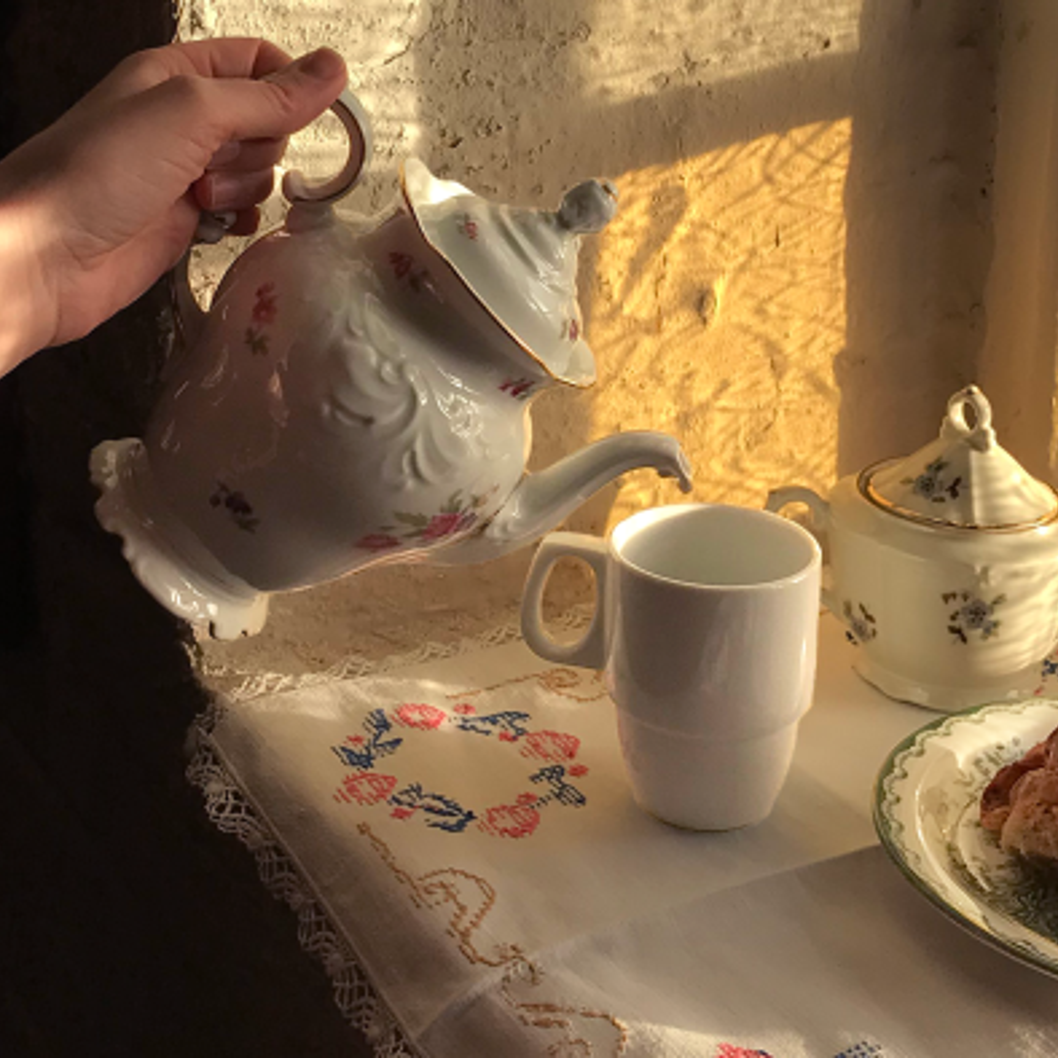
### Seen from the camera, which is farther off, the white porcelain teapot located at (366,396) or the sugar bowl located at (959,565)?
The sugar bowl

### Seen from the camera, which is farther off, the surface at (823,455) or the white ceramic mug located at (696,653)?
The surface at (823,455)

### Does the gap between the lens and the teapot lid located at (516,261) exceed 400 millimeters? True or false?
True

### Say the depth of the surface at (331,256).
Approximately 84.1 centimeters

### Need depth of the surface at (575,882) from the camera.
Approximately 94.9 centimeters

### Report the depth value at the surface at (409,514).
Approximately 84.9 centimeters

